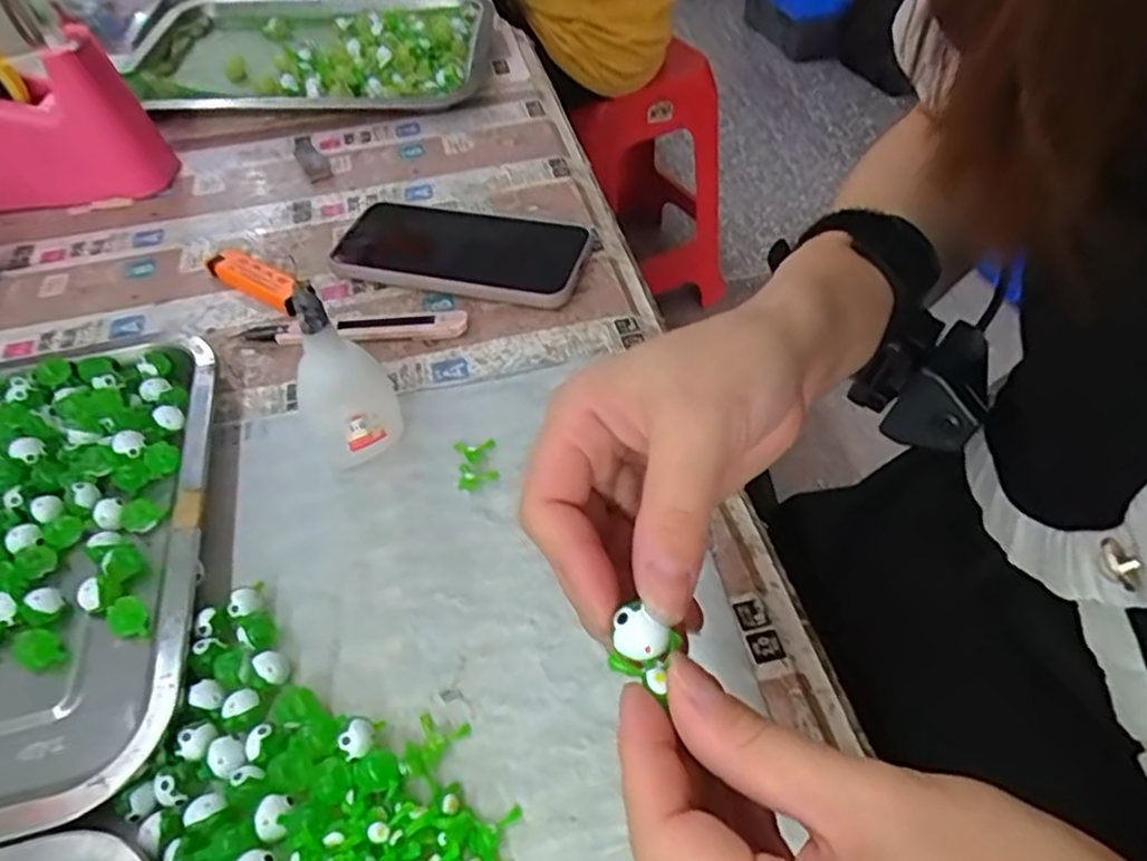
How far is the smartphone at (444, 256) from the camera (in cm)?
47.3
